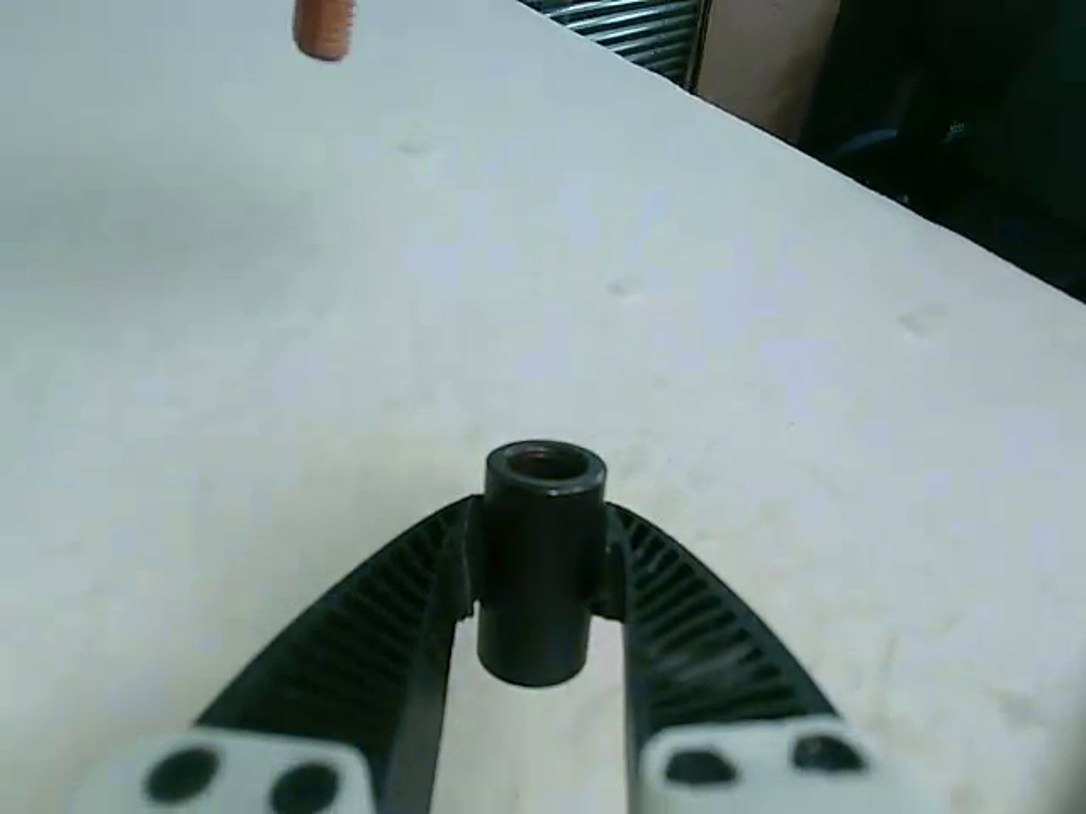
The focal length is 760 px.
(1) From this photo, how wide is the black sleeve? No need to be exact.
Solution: ~1 in
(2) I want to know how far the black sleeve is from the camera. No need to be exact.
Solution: ~5 in
